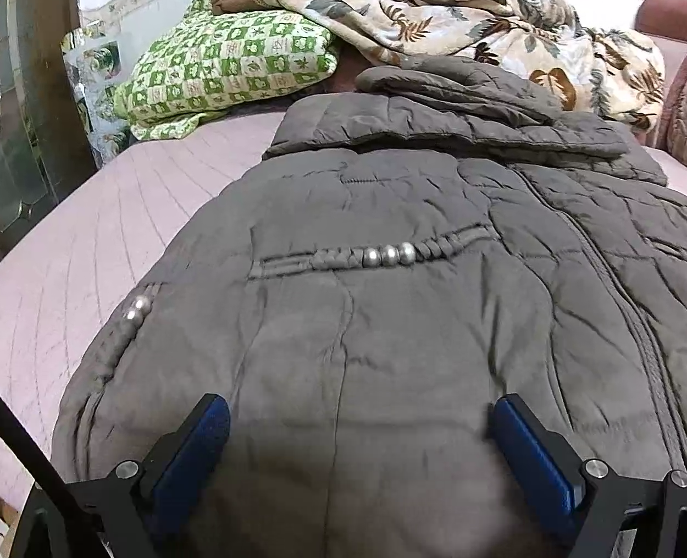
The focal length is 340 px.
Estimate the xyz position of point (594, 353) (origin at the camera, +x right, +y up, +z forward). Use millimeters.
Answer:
(99, -28, 105)

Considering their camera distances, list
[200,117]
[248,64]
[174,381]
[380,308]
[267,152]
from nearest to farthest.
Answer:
[174,381] < [380,308] < [267,152] < [248,64] < [200,117]

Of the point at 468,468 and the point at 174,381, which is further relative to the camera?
the point at 174,381

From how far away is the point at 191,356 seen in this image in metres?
0.12

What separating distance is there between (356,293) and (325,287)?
0.050 ft

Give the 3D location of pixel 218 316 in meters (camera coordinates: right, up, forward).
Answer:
(-0.056, -0.016, 0.143)

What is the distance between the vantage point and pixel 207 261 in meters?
0.17

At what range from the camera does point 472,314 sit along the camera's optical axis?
0.13m

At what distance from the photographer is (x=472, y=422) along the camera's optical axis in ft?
0.32

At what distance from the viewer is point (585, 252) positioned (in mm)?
154

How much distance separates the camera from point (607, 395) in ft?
0.30

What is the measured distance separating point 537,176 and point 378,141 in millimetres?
154

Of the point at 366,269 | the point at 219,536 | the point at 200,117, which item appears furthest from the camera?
the point at 200,117

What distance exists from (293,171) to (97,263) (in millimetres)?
200

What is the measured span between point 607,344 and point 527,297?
0.04 m

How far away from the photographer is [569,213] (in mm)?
194

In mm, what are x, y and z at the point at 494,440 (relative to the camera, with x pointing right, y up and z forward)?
(47, -50, 90)

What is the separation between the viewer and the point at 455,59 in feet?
1.13

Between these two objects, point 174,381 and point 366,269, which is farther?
point 366,269

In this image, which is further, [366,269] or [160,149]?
[160,149]

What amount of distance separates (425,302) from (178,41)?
81.2 centimetres

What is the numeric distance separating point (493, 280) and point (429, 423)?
8.0 centimetres

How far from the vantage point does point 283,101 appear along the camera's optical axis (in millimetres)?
669
